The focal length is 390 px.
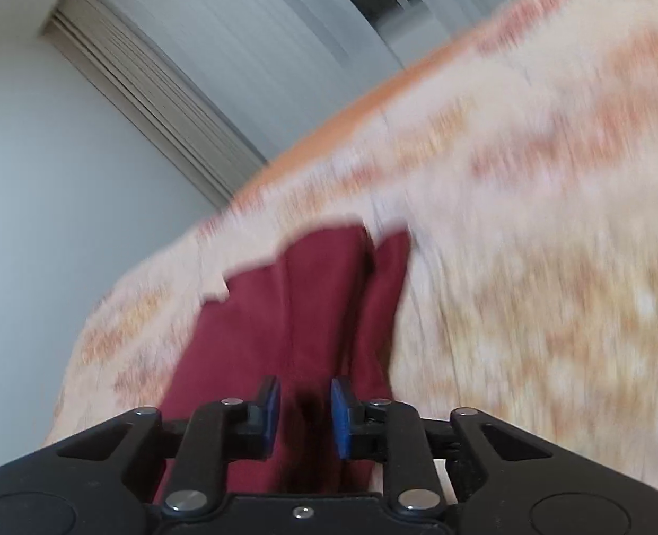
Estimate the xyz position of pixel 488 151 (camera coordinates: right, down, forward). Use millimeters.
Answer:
(130, -95, 296)

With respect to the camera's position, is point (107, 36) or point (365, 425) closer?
point (365, 425)

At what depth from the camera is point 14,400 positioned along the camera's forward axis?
44.78 inches

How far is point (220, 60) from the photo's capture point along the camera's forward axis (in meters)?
2.254

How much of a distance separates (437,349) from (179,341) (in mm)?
373

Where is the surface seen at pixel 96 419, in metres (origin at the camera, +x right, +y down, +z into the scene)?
(-0.333, 0.216, 0.470)

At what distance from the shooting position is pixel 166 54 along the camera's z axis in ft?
7.334

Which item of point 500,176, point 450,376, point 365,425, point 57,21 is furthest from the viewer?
point 57,21

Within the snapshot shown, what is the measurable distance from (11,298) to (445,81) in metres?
1.780

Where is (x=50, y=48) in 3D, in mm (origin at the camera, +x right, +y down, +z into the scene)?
(-1978, -1647, 2030)

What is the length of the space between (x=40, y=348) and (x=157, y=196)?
131.7 cm

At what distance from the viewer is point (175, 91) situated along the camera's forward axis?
234.1 cm

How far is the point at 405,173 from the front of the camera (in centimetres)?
37.8

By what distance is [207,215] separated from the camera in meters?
2.711

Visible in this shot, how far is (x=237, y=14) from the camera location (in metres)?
2.060

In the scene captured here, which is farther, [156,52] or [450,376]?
[156,52]

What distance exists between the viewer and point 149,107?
2.408 meters

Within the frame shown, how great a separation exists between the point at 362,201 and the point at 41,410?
159.0 cm

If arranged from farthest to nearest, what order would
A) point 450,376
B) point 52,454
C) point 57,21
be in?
point 57,21 > point 450,376 > point 52,454

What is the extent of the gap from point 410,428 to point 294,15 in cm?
250.6

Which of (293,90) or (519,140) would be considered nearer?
(519,140)

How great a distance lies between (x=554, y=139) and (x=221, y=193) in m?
2.724

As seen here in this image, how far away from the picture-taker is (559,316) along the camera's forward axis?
0.508ft
